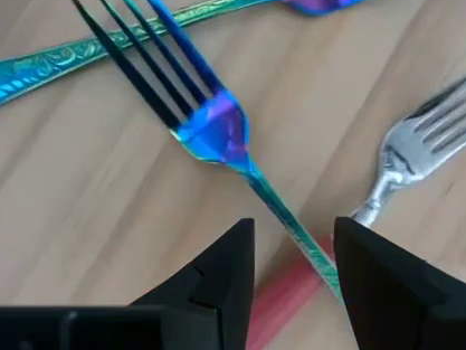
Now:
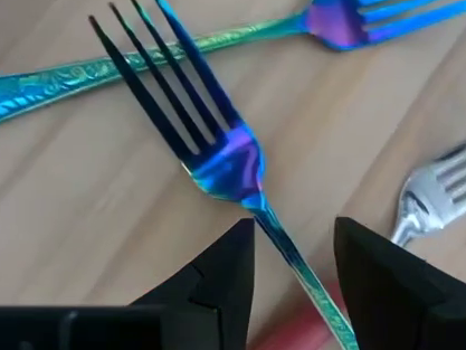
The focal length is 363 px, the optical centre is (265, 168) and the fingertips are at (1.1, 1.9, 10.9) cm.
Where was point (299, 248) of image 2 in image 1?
[289, 207]
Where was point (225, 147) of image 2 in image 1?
[211, 114]
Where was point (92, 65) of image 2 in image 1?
[80, 45]
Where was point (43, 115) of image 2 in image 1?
[39, 96]
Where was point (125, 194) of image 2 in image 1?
[121, 167]
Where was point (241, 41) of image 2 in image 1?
[218, 13]
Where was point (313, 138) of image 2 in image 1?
[294, 100]
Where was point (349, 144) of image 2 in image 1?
[329, 104]
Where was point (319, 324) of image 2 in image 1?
[310, 274]
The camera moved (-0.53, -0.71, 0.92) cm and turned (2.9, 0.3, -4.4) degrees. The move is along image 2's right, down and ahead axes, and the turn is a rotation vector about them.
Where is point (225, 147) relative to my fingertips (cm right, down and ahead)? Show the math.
Match in image 1: (211, 114)
Lens distortion: small
Corrected for the turn = (211, 114) rotated by (-2.9, -0.3, 4.4) degrees = (213, 129)
Disparity in y = 129 - 147 = -18 px
Pixels from centre = 129 - 168 = -39 px
Depth = (focal length × move down - pixels from centre × move ahead) / disparity = (363 × (-0.71) - (-39) × 0.92) / (-18) = (-257.73 - (-35.88)) / (-18) = -221.85 / (-18) = 12.3 cm
Right of the camera = (x - centre x) × depth / focal length = (225 - 265) × 12.3 / 363 = -1.4 cm
Down from the camera = (y - centre y) × depth / focal length = (147 - 168) × 12.3 / 363 = -0.7 cm
From the fingertips = (right, down, depth) - fingertips = (-1.4, -0.7, 12.3) - (1.1, 1.9, 10.9) = (-2.5, -2.6, 1.4) cm
Between the fingers? no
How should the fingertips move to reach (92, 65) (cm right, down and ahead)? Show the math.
Match in image 1: (80, 45)
Lens distortion: small
Corrected for the turn = (80, 45) rotated by (-2.9, -0.3, 4.4) degrees = (90, 51)
Disparity in y = 51 - 65 = -14 px
Pixels from centre = 51 - 168 = -117 px
Depth = (focal length × move down - pixels from centre × move ahead) / disparity = (363 × (-0.71) - (-117) × 0.92) / (-14) = (-257.73 - (-107.64)) / (-14) = -150.09 / (-14) = 10.7 cm
Right of the camera = (x - centre x) × depth / focal length = (92 - 265) × 10.7 / 363 = -5.1 cm
Down from the camera = (y - centre y) × depth / focal length = (65 - 168) × 10.7 / 363 = -3.0 cm
From the fingertips = (right, down, depth) - fingertips = (-5.1, -3.0, 10.7) - (1.1, 1.9, 10.9) = (-6.2, -4.9, -0.2) cm
Between the fingers? no
